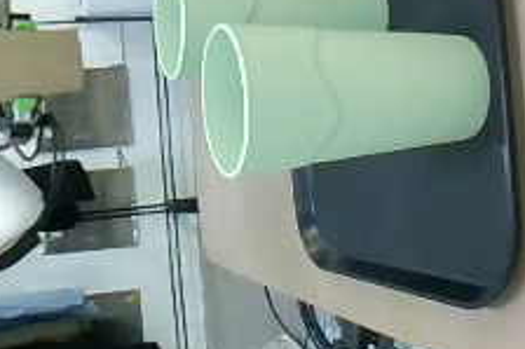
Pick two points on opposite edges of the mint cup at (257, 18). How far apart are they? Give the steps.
Actual span ~ 17.1 cm
Opposite edges: (153, 18), (387, 18)
Apparent span = 387 - 153 = 234 px
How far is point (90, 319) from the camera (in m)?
4.123
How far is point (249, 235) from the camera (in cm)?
97.8
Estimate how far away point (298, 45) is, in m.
0.454
